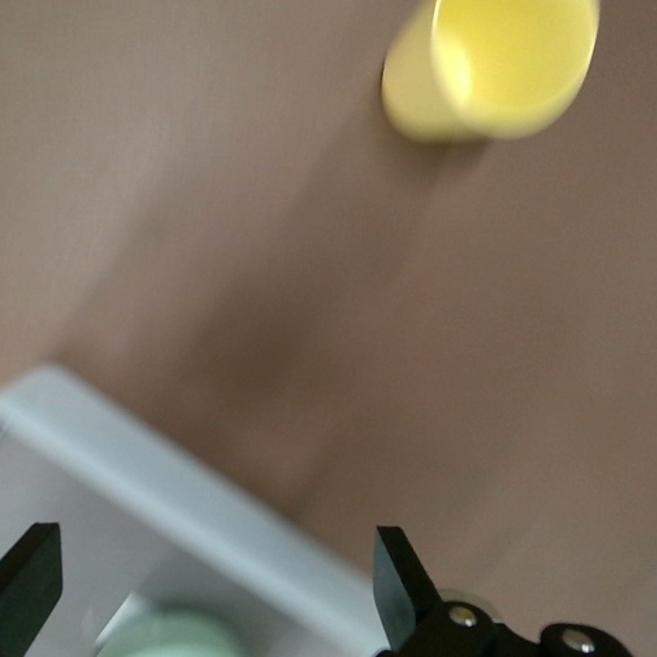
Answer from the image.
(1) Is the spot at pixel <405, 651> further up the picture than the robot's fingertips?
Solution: no
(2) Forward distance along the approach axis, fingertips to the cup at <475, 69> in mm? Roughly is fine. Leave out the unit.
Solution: 137
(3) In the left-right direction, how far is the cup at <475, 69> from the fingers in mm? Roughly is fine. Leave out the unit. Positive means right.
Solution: +130
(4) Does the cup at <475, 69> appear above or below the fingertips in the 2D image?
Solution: above
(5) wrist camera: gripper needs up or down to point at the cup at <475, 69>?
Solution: up
